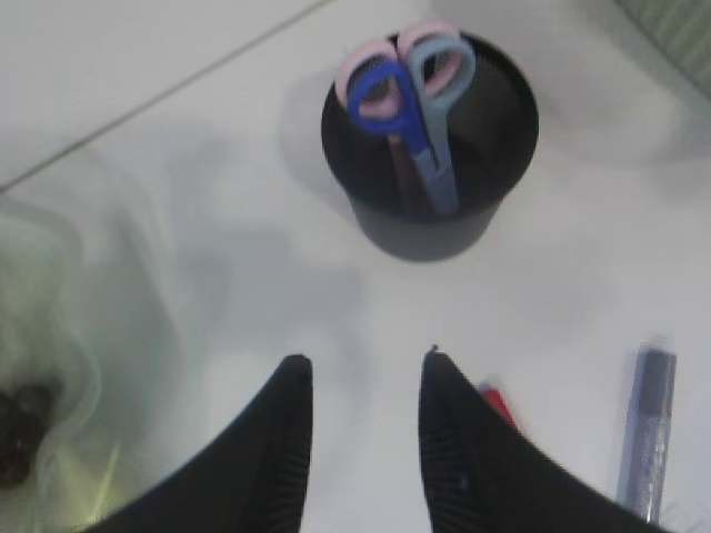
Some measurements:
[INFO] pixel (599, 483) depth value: 27 cm.
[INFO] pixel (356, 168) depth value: 22 cm.
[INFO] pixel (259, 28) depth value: 34 cm.
